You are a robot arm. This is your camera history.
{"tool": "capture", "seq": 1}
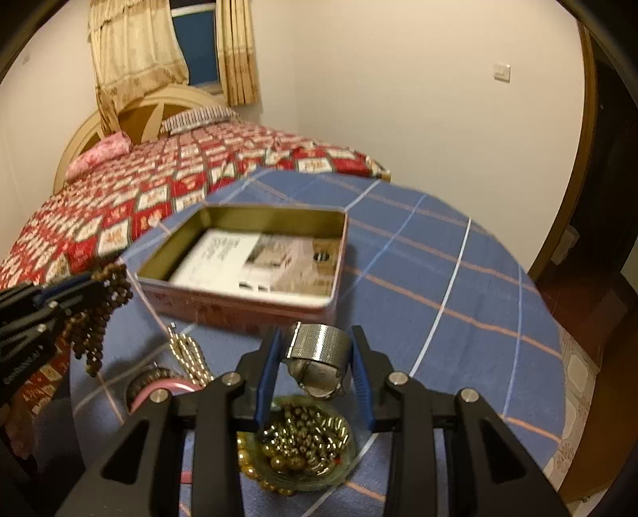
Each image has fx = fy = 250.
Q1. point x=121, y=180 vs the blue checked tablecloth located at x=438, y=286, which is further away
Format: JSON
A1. {"answer": "point x=121, y=180"}

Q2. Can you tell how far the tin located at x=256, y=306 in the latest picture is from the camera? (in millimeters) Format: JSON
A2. {"answer_mm": 181}

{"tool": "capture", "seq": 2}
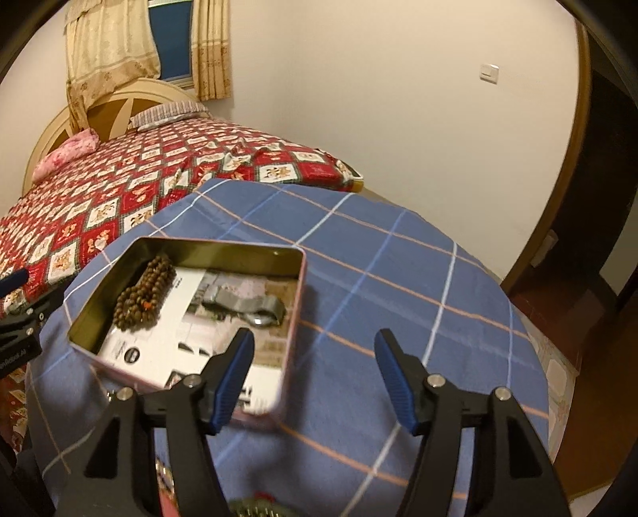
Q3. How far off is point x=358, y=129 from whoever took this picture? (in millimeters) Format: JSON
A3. {"answer_mm": 1413}

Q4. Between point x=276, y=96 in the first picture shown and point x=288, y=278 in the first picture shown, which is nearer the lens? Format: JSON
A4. {"answer": "point x=288, y=278 in the first picture shown"}

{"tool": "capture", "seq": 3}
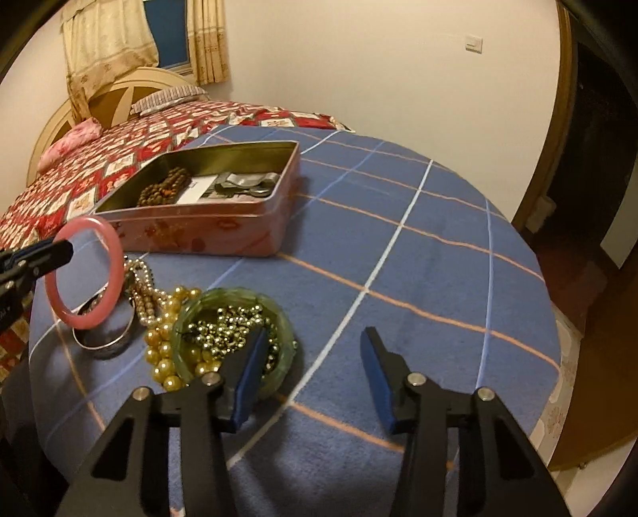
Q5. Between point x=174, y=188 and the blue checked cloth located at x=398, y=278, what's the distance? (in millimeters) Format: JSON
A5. {"answer_mm": 272}

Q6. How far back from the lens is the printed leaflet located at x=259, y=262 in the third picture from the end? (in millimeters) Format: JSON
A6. {"answer_mm": 282}

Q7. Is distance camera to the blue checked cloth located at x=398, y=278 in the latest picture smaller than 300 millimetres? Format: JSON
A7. {"answer": true}

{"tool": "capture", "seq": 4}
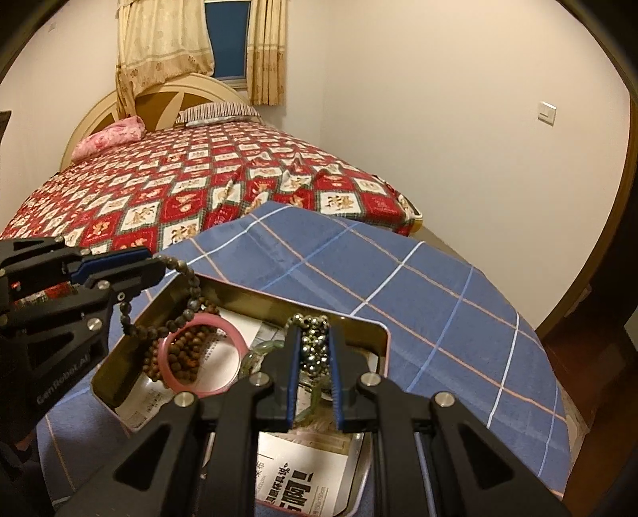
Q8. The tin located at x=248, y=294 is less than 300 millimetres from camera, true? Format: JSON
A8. {"answer": true}

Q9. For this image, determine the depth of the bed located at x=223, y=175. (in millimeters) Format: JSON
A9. {"answer_mm": 512}

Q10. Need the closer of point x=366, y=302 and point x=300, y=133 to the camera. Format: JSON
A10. {"answer": "point x=366, y=302"}

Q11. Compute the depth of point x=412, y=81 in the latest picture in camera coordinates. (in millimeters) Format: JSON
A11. {"answer_mm": 1094}

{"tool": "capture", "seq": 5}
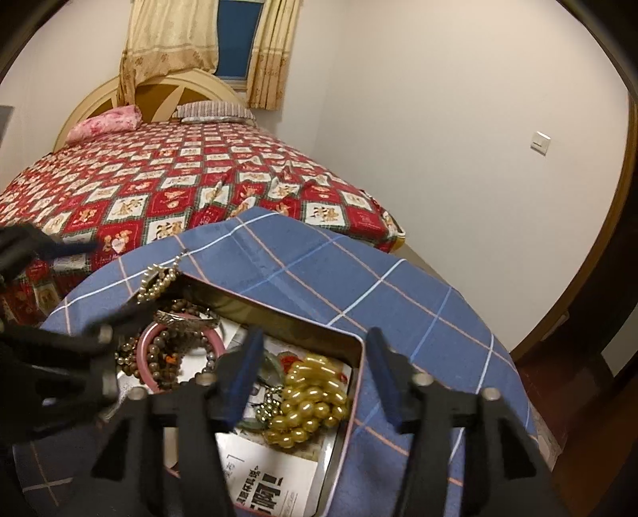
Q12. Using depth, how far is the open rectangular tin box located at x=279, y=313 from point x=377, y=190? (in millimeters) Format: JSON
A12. {"answer_mm": 1689}

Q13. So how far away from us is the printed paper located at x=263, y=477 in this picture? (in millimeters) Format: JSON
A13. {"answer_mm": 124}

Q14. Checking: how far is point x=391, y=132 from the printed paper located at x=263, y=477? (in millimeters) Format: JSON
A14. {"answer_mm": 1801}

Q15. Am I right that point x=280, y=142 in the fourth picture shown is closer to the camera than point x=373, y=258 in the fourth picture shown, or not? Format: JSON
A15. {"answer": false}

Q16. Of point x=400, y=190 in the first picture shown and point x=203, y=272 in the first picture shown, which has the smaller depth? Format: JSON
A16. {"answer": "point x=203, y=272 in the first picture shown"}

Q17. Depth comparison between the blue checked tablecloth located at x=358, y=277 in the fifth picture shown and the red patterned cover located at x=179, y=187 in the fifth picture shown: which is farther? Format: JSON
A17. {"answer": "red patterned cover"}

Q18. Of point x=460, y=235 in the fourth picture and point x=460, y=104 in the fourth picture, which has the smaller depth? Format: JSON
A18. {"answer": "point x=460, y=104 in the fourth picture"}

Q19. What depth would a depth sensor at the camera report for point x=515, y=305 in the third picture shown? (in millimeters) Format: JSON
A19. {"answer_mm": 140}

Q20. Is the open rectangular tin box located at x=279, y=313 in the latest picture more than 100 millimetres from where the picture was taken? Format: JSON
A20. {"answer": true}

